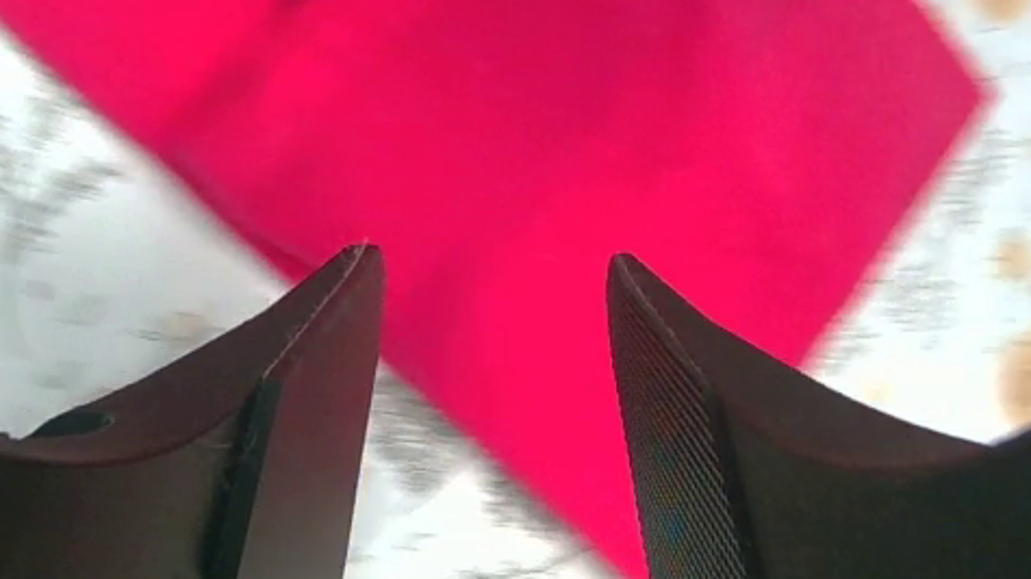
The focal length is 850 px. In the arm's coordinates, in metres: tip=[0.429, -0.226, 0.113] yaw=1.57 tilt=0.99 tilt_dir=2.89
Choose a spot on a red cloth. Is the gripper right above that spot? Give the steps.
Red cloth: pixel (595, 29)
Where the gripper would land: (374, 250)
Offset right in the picture ~ 0.066 m
Offset up in the picture ~ 0.067 m
Picture right, in the arm's axes = (cos(yaw), sin(yaw)) = (cos(1.57), sin(1.57)) = (0.001, 1.000)
Picture up, in the arm's axes = (-sin(yaw), cos(yaw)) = (-1.000, 0.001)
Move = offset right * picture right + offset up * picture up = 0.066 * (0.001, 1.000) + 0.067 * (-1.000, 0.001) = (-0.067, 0.066) m
Target = tip + move = (0.429, -0.226) + (-0.067, 0.066) = (0.362, -0.160) m
Distance to move = sqrt((-0.067)**2 + 0.066**2) = 0.094 m
Lined up (within 0.02 m)? 0.094 >= 0.02, so no
